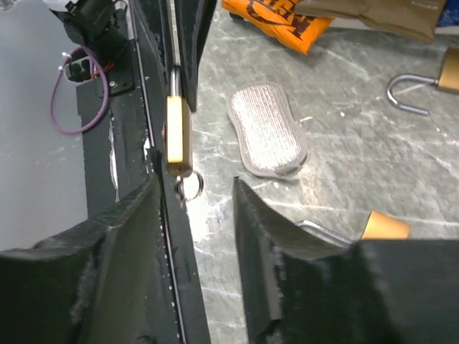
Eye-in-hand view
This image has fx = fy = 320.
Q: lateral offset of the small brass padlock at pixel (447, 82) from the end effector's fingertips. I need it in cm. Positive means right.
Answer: 33.1
